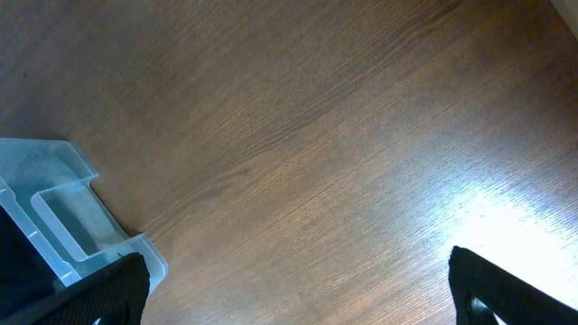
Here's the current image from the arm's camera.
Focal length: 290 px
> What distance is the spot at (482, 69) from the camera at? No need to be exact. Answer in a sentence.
Looking through the camera, the spot at (482, 69) is about 13 inches away.
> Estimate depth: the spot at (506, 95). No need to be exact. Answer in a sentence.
The camera's distance to the spot at (506, 95) comes out to 13 inches.
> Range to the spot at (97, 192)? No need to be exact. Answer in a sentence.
From the lens, the spot at (97, 192) is about 16 inches away.
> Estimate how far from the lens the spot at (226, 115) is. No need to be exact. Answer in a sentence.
The estimated depth of the spot at (226, 115) from the camera is 15 inches.
